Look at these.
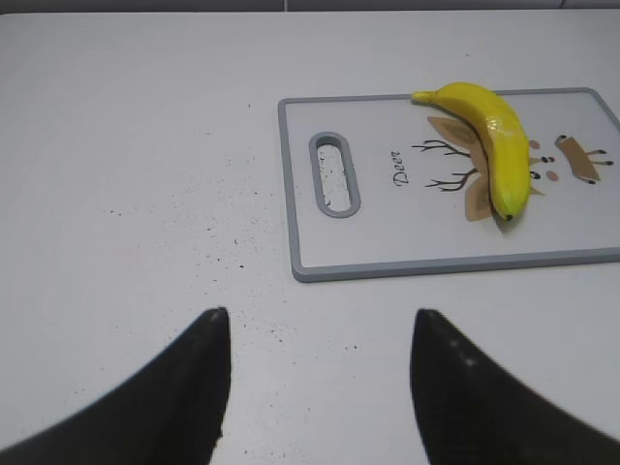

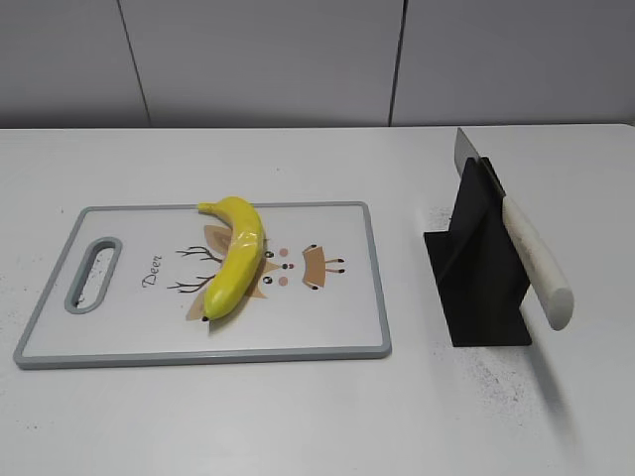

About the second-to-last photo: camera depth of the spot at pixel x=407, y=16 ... 65.0 centimeters
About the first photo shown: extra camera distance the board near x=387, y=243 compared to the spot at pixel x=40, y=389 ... 7.9 centimeters
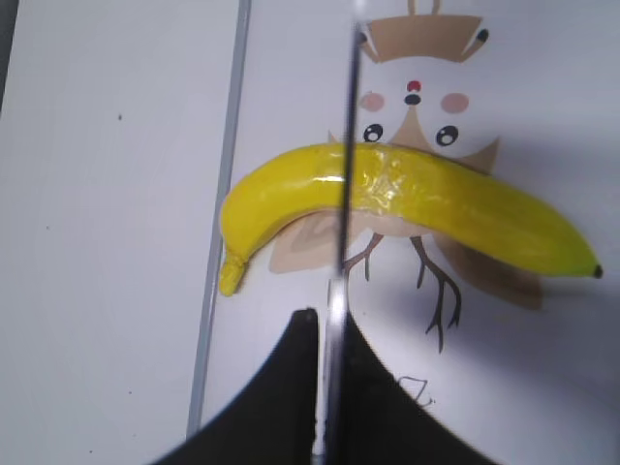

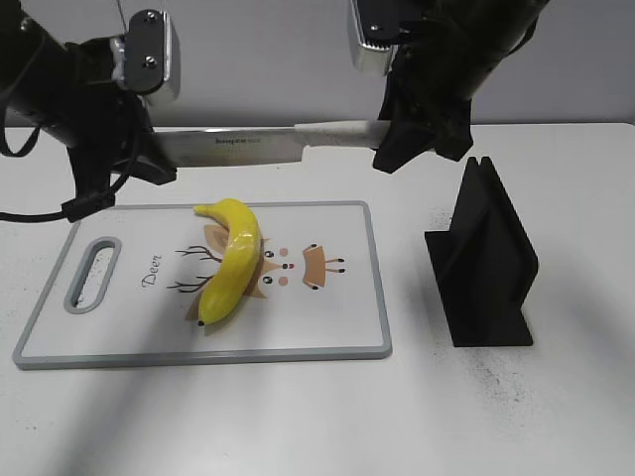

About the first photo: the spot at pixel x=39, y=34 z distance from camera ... 59.2 centimeters
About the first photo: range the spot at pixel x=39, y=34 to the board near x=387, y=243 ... 50.8 centimeters
